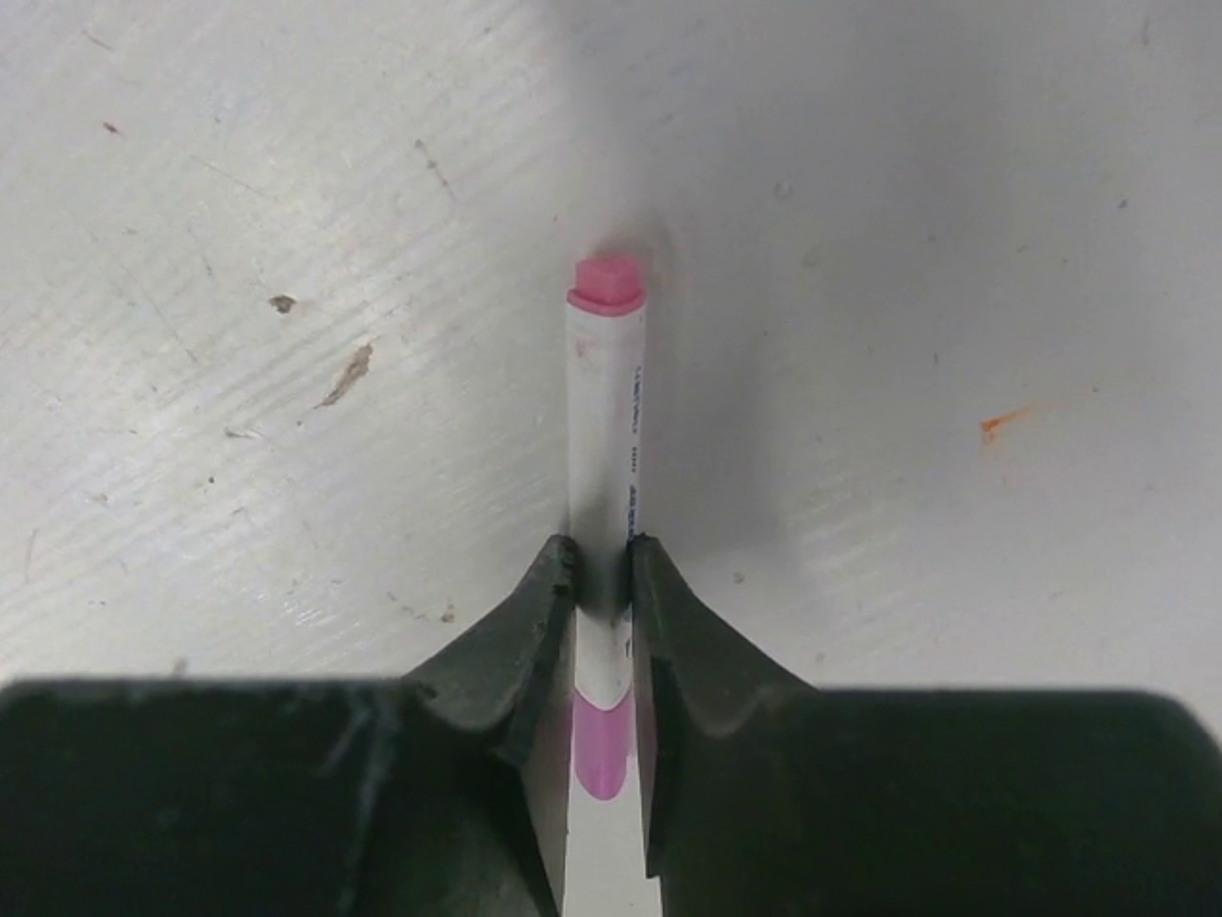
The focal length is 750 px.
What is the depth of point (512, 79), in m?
0.11
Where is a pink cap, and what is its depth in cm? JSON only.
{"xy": [608, 287], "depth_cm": 12.2}
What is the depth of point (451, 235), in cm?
12.1
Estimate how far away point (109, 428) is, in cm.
14.0
